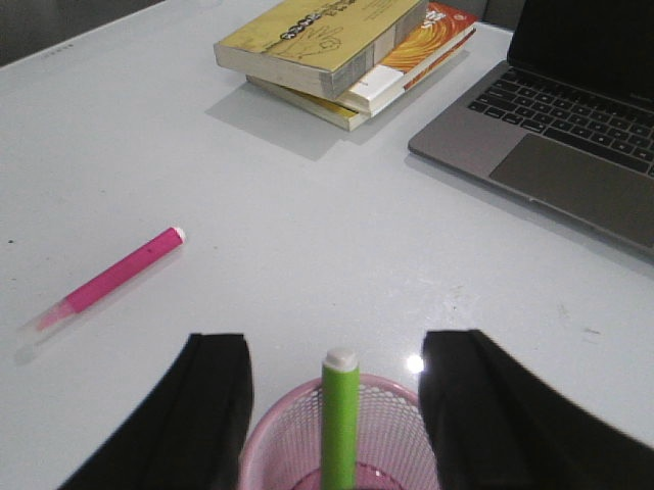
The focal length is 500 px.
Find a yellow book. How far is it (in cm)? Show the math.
Pixel: (312, 46)
Endpoints: (215, 50), (391, 50)
Apparent span = 391 - 215 = 176 px
Real span ≈ 18.0 cm
Depth = focal length · real span / apparent span = 500 · 18.0 / 176 = 51.1 cm
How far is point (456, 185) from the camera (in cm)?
44.7
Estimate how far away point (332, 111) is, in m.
0.50
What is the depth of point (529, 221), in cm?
41.5
